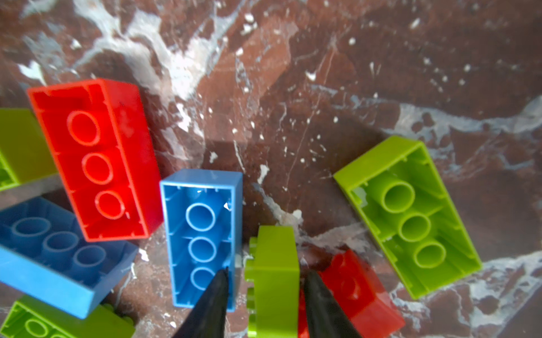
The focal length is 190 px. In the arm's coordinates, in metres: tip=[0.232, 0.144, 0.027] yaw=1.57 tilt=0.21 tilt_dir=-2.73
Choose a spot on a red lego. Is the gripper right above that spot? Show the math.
Red lego: pixel (354, 289)
Going straight down, the gripper lands at: (261, 279)
Error right in the picture ≈ 0.047 m
Error up in the picture ≈ -0.006 m
Picture right, in the arm's axes = (cos(yaw), sin(yaw)) = (cos(1.57), sin(1.57)) = (0.001, 1.000)
Picture up, in the arm's axes = (-sin(yaw), cos(yaw)) = (-1.000, 0.001)
Move = error right × picture right + error up × picture up = 0.047 × (0.001, 1.000) + (-0.006) × (-1.000, 0.001) = (0.006, 0.047) m
New position = tip + move = (0.232, 0.144) + (0.006, 0.047) = (0.238, 0.191) m
Distance to move = √(0.006² + 0.047²) = 0.047 m
Lined up (within 0.02 m)? 0.047 ≥ 0.02, so no
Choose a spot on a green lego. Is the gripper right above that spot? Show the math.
Green lego: pixel (272, 251)
Going straight down, the gripper lands at: (261, 279)
Error right in the picture ≈ 0.005 m
Error up in the picture ≈ 0.016 m
Picture right, in the arm's axes = (cos(yaw), sin(yaw)) = (cos(1.57), sin(1.57)) = (0.001, 1.000)
Picture up, in the arm's axes = (-sin(yaw), cos(yaw)) = (-1.000, 0.001)
Move = error right × picture right + error up × picture up = 0.005 × (0.001, 1.000) + 0.016 × (-1.000, 0.001) = (-0.016, 0.005) m
New position = tip + move = (0.232, 0.144) + (-0.016, 0.005) = (0.216, 0.149) m
Distance to move = √((-0.016)² + 0.005²) = 0.017 m
Lined up (within 0.02 m)? 0.017 < 0.02, so yes
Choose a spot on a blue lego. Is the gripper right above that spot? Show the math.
Blue lego: pixel (202, 234)
Going straight down, the gripper lands at: (261, 279)
Error right in the picture ≈ -0.029 m
Error up in the picture ≈ 0.021 m
Picture right, in the arm's axes = (cos(yaw), sin(yaw)) = (cos(1.57), sin(1.57)) = (0.001, 1.000)
Picture up, in the arm's axes = (-sin(yaw), cos(yaw)) = (-1.000, 0.001)
Move = error right × picture right + error up × picture up = -0.029 × (0.001, 1.000) + 0.021 × (-1.000, 0.001) = (-0.021, -0.029) m
New position = tip + move = (0.232, 0.144) + (-0.021, -0.029) = (0.211, 0.115) m
Distance to move = √((-0.021)² + (-0.029)²) = 0.036 m
Lined up (within 0.02 m)? 0.036 ≥ 0.02, so no
